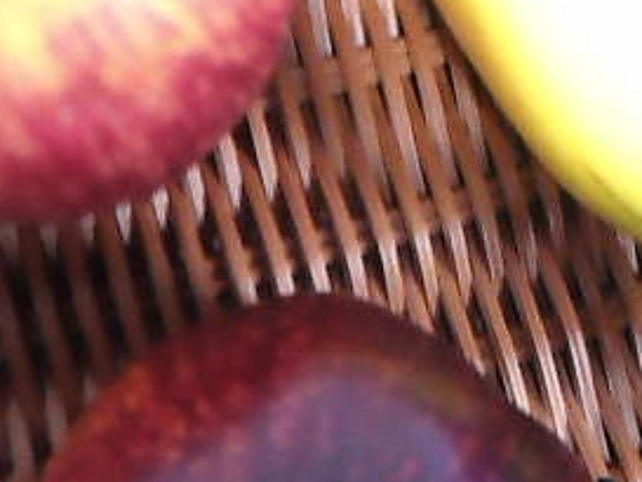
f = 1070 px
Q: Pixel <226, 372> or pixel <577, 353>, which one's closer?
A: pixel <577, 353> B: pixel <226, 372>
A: B
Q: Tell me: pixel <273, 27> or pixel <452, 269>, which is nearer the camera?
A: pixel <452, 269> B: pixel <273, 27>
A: B
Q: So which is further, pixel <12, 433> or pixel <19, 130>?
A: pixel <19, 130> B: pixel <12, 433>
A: B
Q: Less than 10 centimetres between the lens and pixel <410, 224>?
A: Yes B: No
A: B
